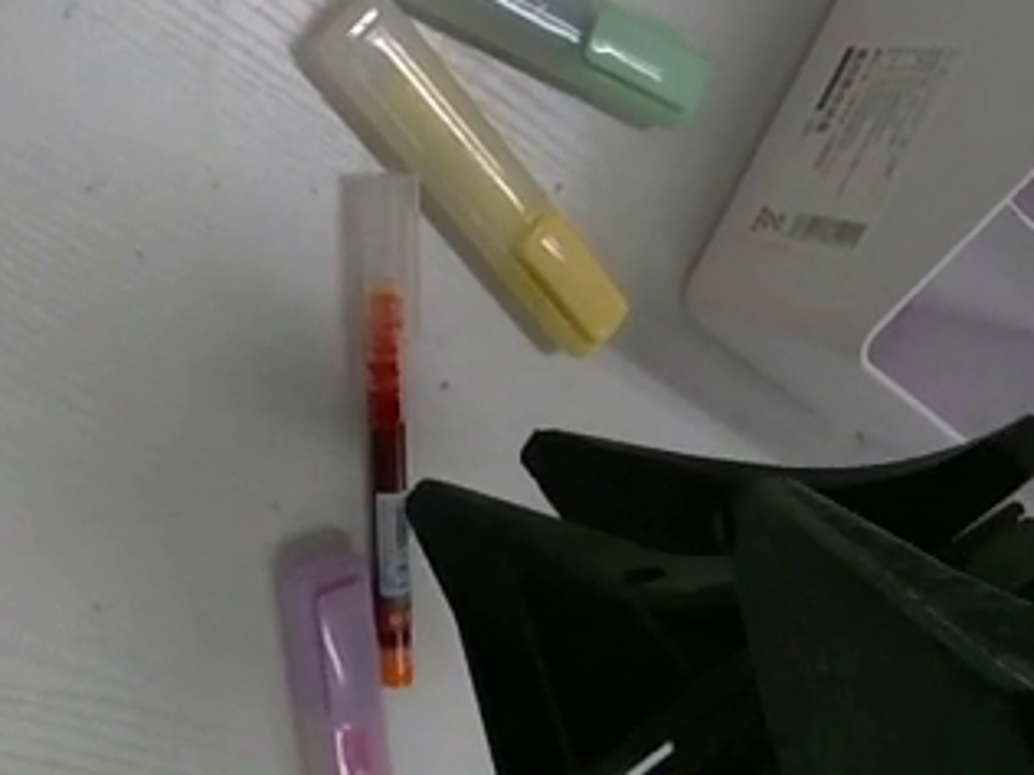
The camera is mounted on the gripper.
As far as I can tell, the pink highlighter seen at <328, 593> is 0.330 m from the camera.
As far as I can tell, the yellow highlighter seen at <364, 53> is 0.307 m from the camera.
From the image, the width of the yellow highlighter seen at <364, 53> is estimated at 0.023 m.
The length of the yellow highlighter seen at <364, 53> is about 0.113 m.
The direct distance between the pink highlighter seen at <328, 593> and the yellow highlighter seen at <364, 53> works out to 0.136 m.
